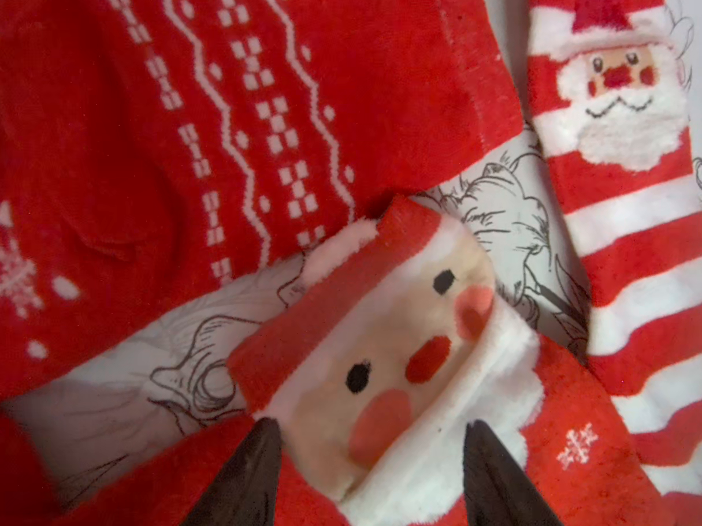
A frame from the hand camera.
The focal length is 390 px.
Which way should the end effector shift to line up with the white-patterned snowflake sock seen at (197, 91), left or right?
The answer is left.
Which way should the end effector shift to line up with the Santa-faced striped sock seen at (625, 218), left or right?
The answer is right.
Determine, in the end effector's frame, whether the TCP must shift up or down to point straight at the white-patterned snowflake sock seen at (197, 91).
It's up.
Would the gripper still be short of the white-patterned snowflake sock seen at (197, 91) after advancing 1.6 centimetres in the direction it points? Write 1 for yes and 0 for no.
1
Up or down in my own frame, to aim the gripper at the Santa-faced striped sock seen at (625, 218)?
Shift up.
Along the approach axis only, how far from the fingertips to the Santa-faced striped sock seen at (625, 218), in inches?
2.4 inches.
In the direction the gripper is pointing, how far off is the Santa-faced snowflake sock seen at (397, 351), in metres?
0.023 metres in the pointing direction.
